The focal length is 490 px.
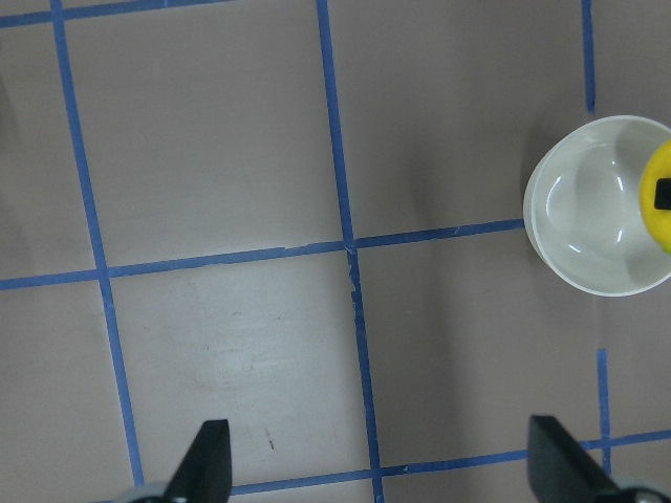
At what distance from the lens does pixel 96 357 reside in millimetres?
475

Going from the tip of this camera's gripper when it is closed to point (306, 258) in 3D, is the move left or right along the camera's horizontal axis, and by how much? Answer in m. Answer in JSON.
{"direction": "left", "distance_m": 0.043}

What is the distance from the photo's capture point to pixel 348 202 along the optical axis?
1.521 feet

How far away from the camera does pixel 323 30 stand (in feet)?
1.46

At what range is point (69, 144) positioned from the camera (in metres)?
0.45

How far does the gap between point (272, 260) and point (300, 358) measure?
10.2 cm

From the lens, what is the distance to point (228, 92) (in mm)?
448

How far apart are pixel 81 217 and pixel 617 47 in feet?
1.73

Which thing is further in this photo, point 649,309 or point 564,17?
point 649,309

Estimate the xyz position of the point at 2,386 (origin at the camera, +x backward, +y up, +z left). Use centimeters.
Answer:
(-47.6, -13.1, 33.0)

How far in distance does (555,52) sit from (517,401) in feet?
1.12

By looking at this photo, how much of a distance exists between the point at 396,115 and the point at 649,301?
31.4 centimetres

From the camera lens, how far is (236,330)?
0.48 metres

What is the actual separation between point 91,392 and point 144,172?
0.733 feet

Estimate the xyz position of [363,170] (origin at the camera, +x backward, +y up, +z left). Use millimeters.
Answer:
(-460, 79, -24)

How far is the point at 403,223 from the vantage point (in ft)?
1.53

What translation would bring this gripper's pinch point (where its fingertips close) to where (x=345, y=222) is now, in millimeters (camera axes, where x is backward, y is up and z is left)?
(-306, 87, 6)

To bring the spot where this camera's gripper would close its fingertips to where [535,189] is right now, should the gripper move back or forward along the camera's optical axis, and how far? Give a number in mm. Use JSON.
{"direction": "forward", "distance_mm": 240}

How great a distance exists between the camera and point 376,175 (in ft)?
1.51

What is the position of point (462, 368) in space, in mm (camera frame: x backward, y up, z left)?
(-488, -115, -125)

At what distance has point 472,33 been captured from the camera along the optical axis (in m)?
0.45

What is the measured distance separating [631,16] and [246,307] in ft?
1.49

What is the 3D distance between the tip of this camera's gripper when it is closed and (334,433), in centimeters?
35.5
